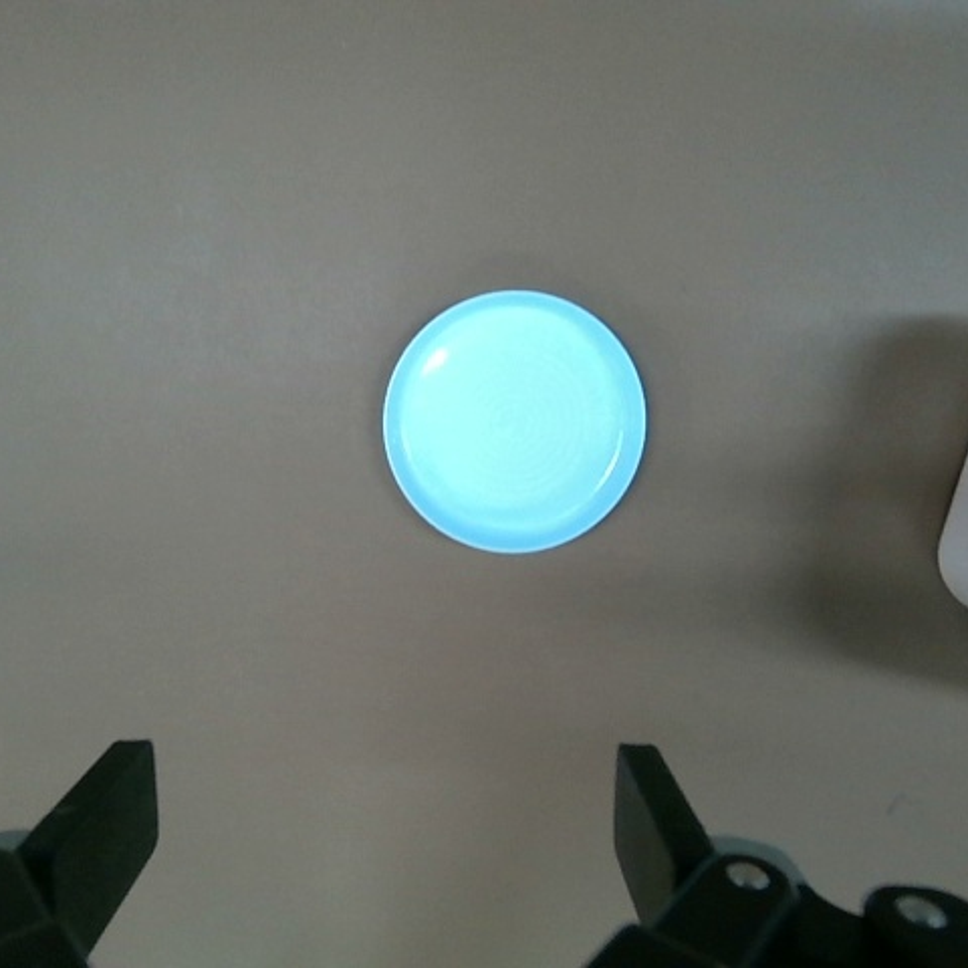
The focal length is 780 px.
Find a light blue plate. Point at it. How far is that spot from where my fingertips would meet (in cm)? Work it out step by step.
Where the fingertips would meet: pixel (384, 788), depth ≈ 16.4 cm
Light blue plate: pixel (515, 414), depth ≈ 56.6 cm
Ahead = object depth − fingertip depth = 56.6 − 16.4 = 40.2 cm
Right of the fingertips ≈ 6.9 cm
Down from the fingertips ≈ -11.9 cm
Straight-line distance = √(ahead² + right² + down²) = √(40.2² + 6.9² + (-11.9)²) = 42.5 cm
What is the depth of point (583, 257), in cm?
55.4
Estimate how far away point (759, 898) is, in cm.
10.0
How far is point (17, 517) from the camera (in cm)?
61.6
